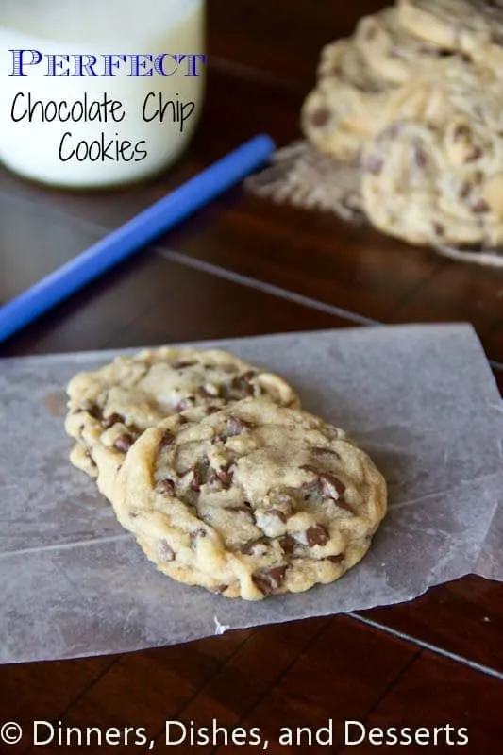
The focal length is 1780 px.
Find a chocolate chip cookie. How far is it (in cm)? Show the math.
Location: (250, 500)
Endpoints: (108, 487), (384, 508)
Apparent size = sqrt((384 - 108)^2 + (508 - 487)^2) = 277 px
Physical size: about 7.8 cm
Distance from the camera = focal length * physical size / apparent size = 1780 * 7.8 / 277 = 50.1 cm
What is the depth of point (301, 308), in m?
0.61
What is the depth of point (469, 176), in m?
0.63
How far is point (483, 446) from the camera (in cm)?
54.9
